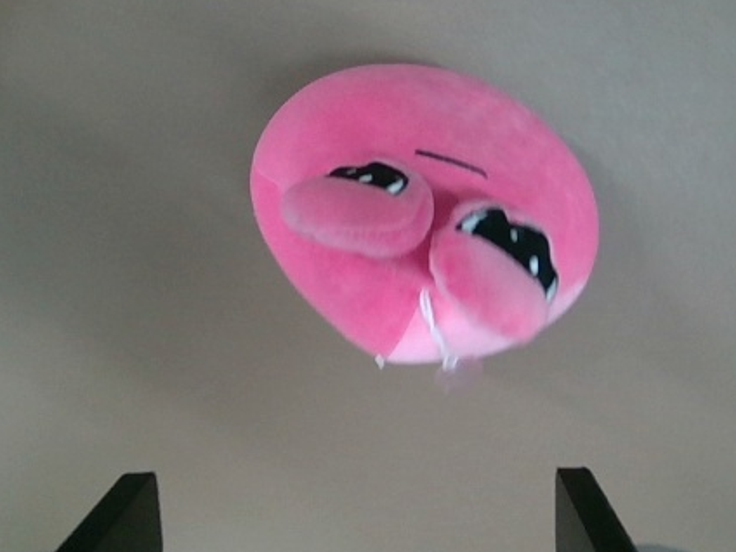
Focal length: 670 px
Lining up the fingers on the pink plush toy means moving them 2 centimetres right and 6 centimetres up.
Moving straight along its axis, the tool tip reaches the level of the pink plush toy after 11 centimetres.
